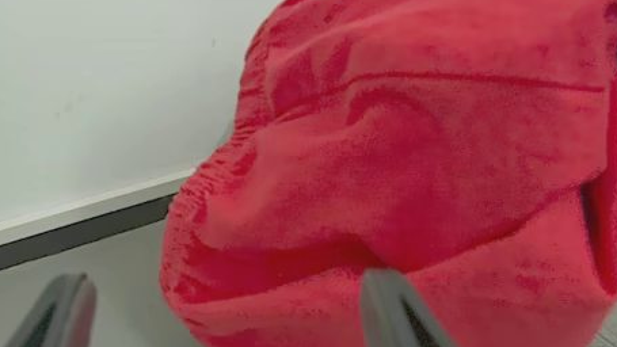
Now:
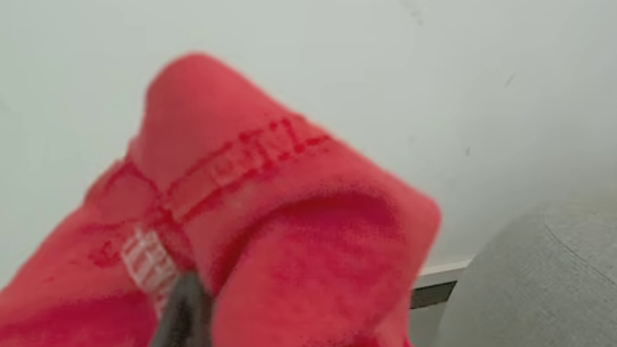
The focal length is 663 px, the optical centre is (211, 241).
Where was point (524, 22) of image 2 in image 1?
out of view
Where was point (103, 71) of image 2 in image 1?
out of view
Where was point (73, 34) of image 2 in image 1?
out of view
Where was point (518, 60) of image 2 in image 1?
out of view
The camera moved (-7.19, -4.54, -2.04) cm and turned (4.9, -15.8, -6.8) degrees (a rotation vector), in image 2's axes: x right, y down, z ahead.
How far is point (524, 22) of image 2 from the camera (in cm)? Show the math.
Same point in image 1: out of view, so can't triangulate
Estimated depth ≈ 74.0 cm
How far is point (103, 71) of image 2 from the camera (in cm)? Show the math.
Same point in image 1: out of view, so can't triangulate
Estimated depth ≈ 61.1 cm
